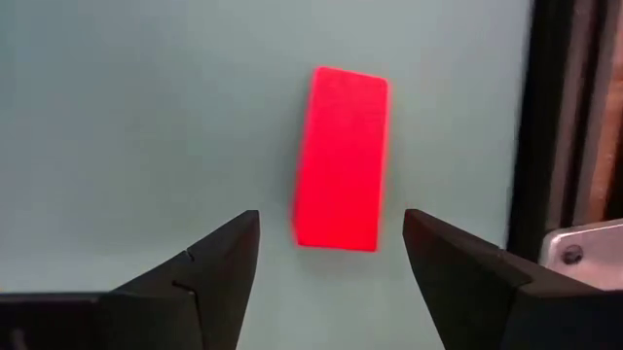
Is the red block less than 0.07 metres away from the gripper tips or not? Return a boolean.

True

